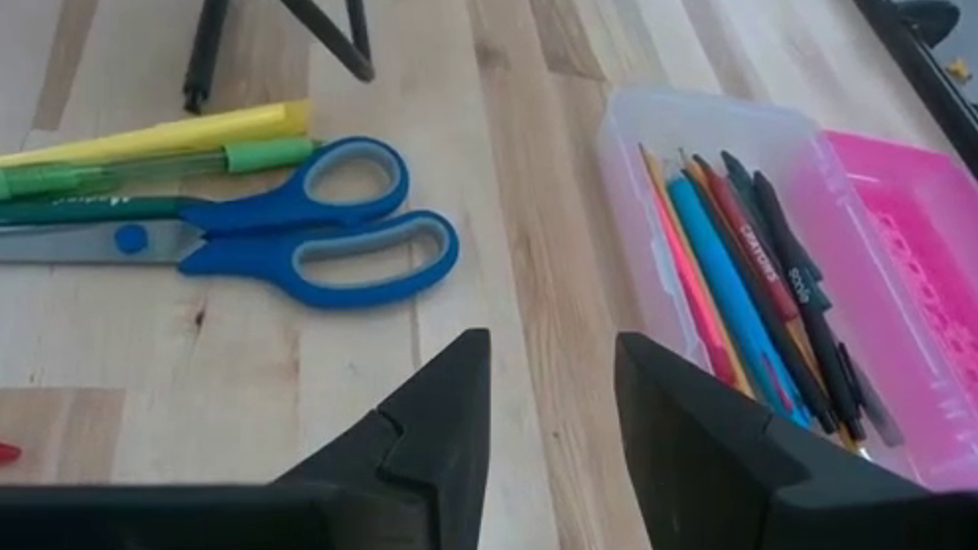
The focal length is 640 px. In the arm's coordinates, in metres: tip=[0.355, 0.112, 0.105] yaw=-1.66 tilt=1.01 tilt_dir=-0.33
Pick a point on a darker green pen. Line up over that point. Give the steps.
Darker green pen: at (32, 215)
Where the gripper would land: (390, 507)
Offset right in the image ≈ -0.129 m
Offset up in the image ≈ 0.080 m
Image right, in the arm's axes = (cos(yaw), sin(yaw)) = (cos(-1.66), sin(-1.66)) = (-0.089, -0.996)
Image up, in the arm's axes = (-sin(yaw), cos(yaw)) = (0.996, -0.089)
Move = offset right × image right + offset up × image up = -0.129 × (-0.089, -0.996) + 0.080 × (0.996, -0.089) = (0.091, 0.121) m
New position = tip + move = (0.355, 0.112) + (0.091, 0.121) = (0.446, 0.233) m
Distance to move = √(0.091² + 0.121²) = 0.151 m
Lined up already (within 0.02 m)? 0.151 ≥ 0.02, so no
